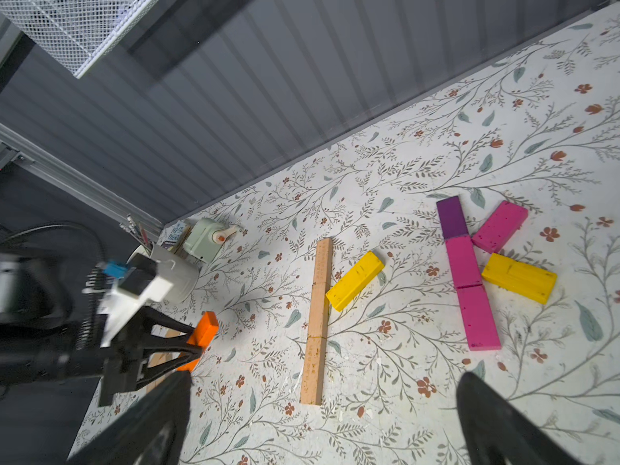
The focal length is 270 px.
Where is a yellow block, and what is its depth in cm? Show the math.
Location: (524, 279)
Edge pixels: (513, 291), (524, 263)
Size in the image = √((524 − 513)² + (291 − 263)²) = 30 px
Real size ≈ 3.1 cm
Distance from the camera = focal length × real size ÷ size in the image = 270 × 3.1 ÷ 30 = 27.9 cm
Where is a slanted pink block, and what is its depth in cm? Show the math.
Location: (465, 273)
Edge pixels: (458, 236), (468, 286)
Size in the image = √((468 − 458)² + (286 − 236)²) = 51 px
Real size ≈ 6.0 cm
Distance from the camera = focal length × real size ÷ size in the image = 270 × 6.0 ÷ 51 = 31.8 cm
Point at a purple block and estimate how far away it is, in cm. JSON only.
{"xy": [450, 208], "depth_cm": 36.3}
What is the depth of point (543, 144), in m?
0.351
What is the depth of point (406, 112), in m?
0.525
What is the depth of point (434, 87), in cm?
51.6
